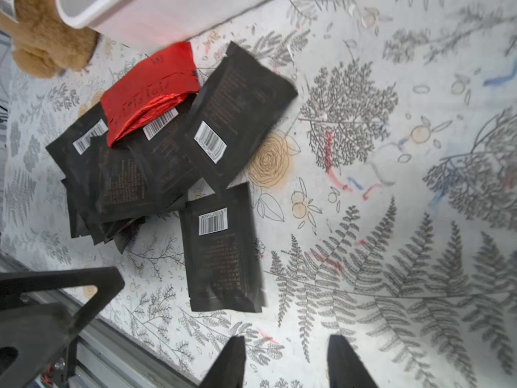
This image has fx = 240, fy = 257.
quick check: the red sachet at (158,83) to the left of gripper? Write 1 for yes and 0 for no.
1
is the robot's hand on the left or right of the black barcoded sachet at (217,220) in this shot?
right
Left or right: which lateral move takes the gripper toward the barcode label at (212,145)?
left
